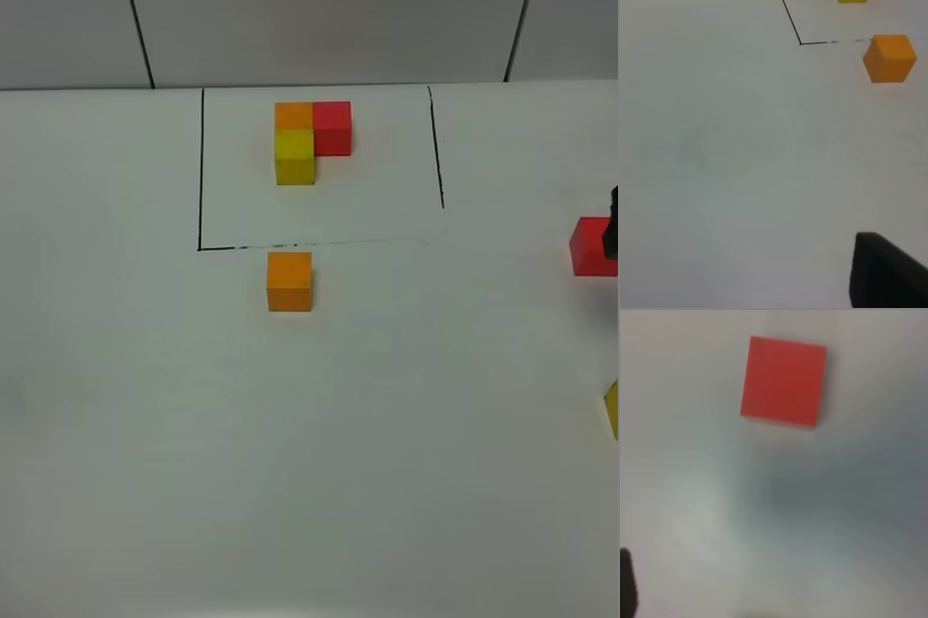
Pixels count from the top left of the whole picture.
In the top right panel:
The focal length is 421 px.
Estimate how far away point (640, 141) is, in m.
0.441
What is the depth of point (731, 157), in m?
0.433
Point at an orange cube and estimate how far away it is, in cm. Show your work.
Location: (890, 58)
Endpoints: (863, 58), (916, 58)
Apparent span = 916 - 863 = 53 px
Physical span: about 6.2 cm
Depth = focal length * physical span / apparent span = 421 * 6.2 / 53 = 49.2 cm
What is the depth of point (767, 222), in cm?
39.1
